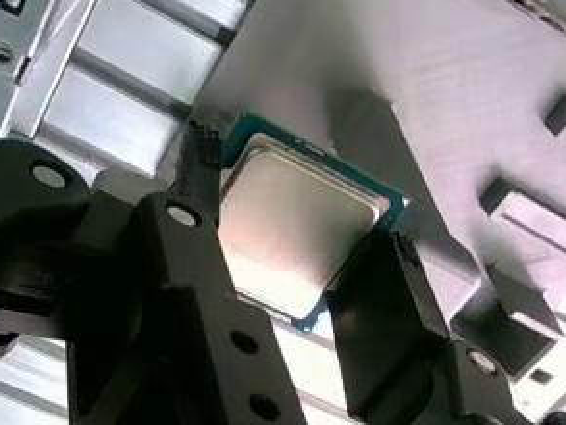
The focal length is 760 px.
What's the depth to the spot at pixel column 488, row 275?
around 15.7 in

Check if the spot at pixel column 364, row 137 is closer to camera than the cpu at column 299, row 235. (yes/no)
no

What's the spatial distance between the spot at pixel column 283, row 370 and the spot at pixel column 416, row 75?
around 10.9 in

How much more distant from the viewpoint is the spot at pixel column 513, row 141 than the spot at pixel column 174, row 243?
around 10.3 in

